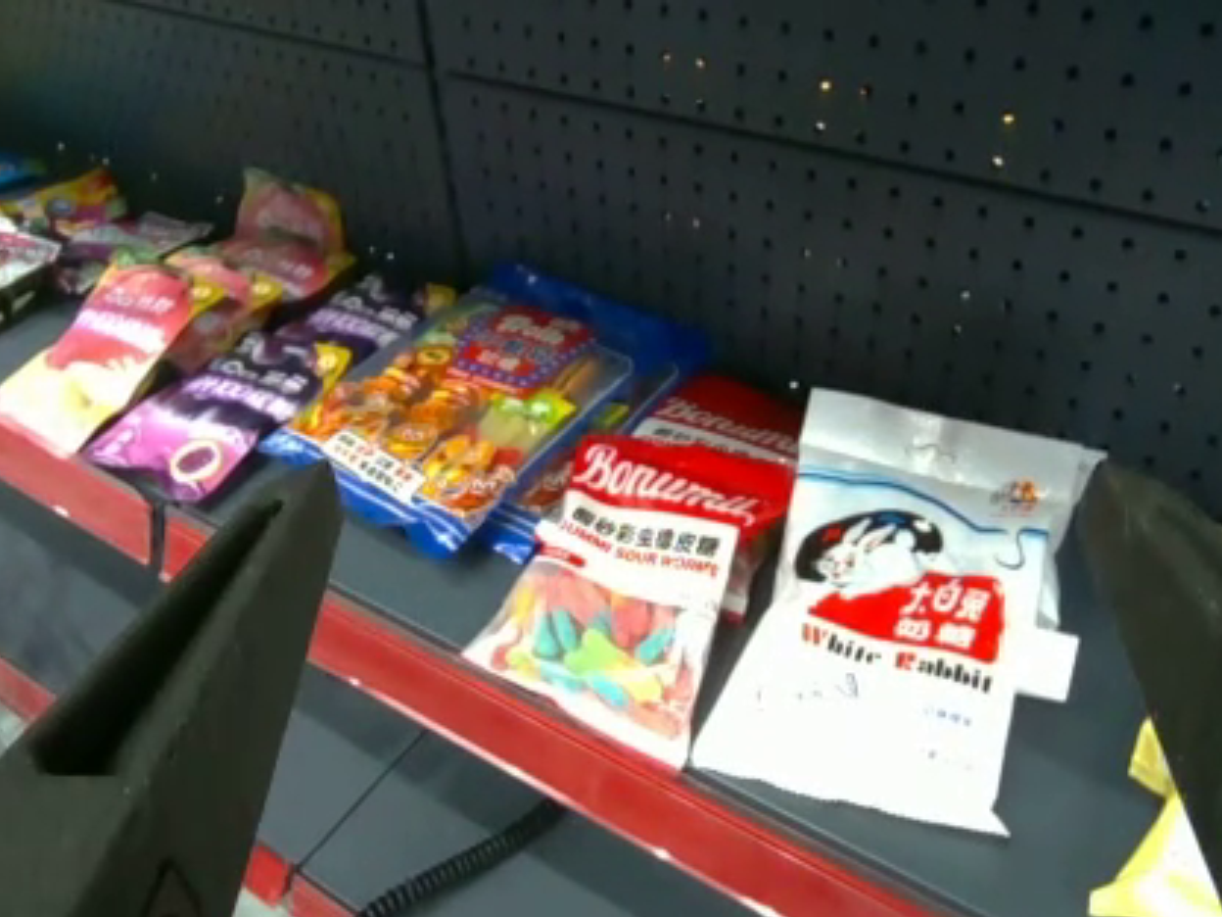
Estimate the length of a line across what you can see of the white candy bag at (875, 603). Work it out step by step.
Real size ≈ 12.3 cm
Endpoints: (775, 578), (1040, 644)
Size in pixels = √((1040 − 775)² + (644 − 578)²) = 273 px
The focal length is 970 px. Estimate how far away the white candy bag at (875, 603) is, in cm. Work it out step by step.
Distance = focal length × real size ÷ size in pixels = 970 × 12.3 ÷ 273 = 43.7 cm
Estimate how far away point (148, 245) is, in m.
0.819
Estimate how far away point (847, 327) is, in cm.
60.1
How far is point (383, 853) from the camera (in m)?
0.843
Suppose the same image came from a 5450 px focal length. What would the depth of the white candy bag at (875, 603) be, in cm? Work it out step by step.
Distance = focal length × real size ÷ size in pixels = 5450 × 12.3 ÷ 273 = 245.5 cm
